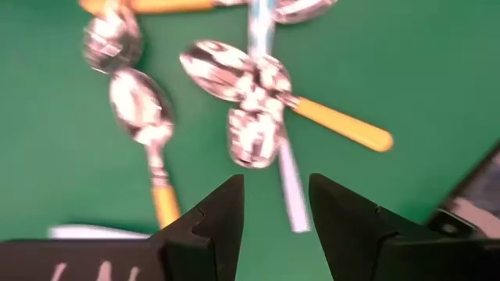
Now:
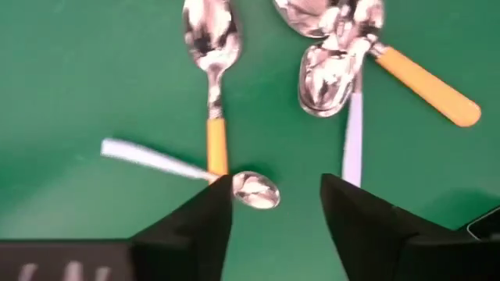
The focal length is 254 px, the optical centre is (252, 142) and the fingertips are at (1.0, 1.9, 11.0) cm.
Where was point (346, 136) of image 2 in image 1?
[284, 180]
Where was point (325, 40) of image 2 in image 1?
[245, 102]
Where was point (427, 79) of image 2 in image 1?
[341, 118]
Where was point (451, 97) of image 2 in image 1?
[364, 129]
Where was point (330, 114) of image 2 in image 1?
[265, 165]
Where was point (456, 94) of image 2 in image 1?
[368, 125]
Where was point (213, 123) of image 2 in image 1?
[160, 189]
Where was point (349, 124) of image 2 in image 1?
[284, 170]
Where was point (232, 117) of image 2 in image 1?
[178, 184]
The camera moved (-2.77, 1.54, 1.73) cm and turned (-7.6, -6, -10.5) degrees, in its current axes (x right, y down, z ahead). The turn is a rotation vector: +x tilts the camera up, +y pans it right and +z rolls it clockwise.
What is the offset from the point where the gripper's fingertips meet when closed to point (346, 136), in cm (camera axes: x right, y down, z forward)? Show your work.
In image 1: (284, 180)
Lens distortion: small
With the camera's turn undone = (284, 180) rotated by (7.6, 6, 10.5) degrees = (306, 154)
Shift in x = 306 - 346 = -40 px
Pixels from centre = 306 - 252 = 54 px
Depth = (focal length * move right - pixels from centre * move ahead) / shift = (254 * (-2.77) - 54 * 1.73) / (-40) = (-703.58 - 93.42) / (-40) = -797 / (-40) = 19.9 cm
Right of the camera = (x - centre x) * depth / focal length = (346 - 252) * 19.9 / 254 = 7.4 cm
Down from the camera = (y - centre y) * depth / focal length = (136 - 142) * 19.9 / 254 = -0.5 cm
From the fingertips = (right, down, depth) - fingertips = (7.4, -0.5, 19.9) - (1.0, 1.9, 11.0) = (6.4, -2.4, 8.9) cm
Between the fingers? no
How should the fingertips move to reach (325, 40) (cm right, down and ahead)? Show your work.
In image 1: (245, 102)
Lens distortion: small
With the camera's turn undone = (245, 102) rotated by (7.6, 6, 10.5) degrees = (283, 68)
Shift in x = 283 - 325 = -42 px
Pixels from centre = 283 - 252 = 31 px
Depth = (focal length * move right - pixels from centre * move ahead) / shift = (254 * (-2.77) - 31 * 1.73) / (-42) = (-703.58 - 53.63) / (-42) = -757.21 / (-42) = 18.0 cm
Right of the camera = (x - centre x) * depth / focal length = (325 - 252) * 18.0 / 254 = 5.2 cm
Down from the camera = (y - centre y) * depth / focal length = (40 - 142) * 18.0 / 254 = -7.2 cm
From the fingertips = (right, down, depth) - fingertips = (5.2, -7.2, 18.0) - (1.0, 1.9, 11.0) = (4.2, -9.1, 7.0) cm
Between the fingers? no
